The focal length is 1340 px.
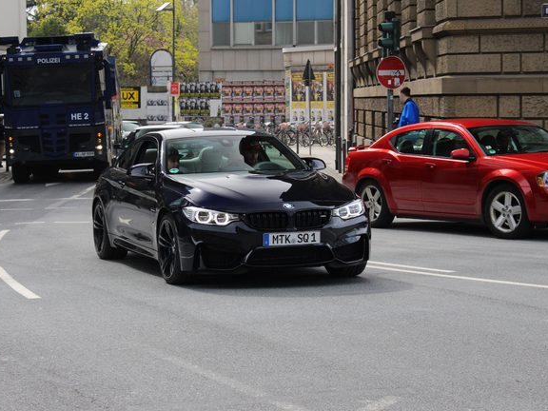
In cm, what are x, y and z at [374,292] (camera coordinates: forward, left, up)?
(1067, -80, -70)

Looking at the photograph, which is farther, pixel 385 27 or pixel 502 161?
pixel 385 27

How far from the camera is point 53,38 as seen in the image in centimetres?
3295

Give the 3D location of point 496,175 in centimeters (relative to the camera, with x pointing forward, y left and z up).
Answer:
(1586, -264, 36)

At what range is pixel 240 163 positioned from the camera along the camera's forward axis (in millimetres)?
12204

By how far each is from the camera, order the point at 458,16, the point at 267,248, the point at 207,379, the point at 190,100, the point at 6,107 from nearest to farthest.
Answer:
the point at 207,379 < the point at 267,248 < the point at 458,16 < the point at 6,107 < the point at 190,100

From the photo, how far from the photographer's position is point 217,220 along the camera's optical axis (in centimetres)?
1080

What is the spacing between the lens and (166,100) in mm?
71258

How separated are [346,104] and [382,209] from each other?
3075 cm

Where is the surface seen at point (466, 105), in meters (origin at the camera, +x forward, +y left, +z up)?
(25.92, -3.74, 1.95)

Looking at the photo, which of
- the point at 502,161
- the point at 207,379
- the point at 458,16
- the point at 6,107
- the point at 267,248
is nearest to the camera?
the point at 207,379

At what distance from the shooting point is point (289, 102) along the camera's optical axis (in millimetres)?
63249

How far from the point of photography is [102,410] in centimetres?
626

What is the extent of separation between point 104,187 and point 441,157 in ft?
16.6

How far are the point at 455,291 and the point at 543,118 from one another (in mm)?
15378

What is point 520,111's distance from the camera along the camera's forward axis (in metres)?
25.6

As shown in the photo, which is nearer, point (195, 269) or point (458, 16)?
point (195, 269)

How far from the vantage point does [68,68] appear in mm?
31991

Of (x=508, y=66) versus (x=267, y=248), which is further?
(x=508, y=66)

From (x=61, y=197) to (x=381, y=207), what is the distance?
10.8 meters

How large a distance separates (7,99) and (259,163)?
67.9 ft

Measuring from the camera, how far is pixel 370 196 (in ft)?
60.0

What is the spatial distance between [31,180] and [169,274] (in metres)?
24.8
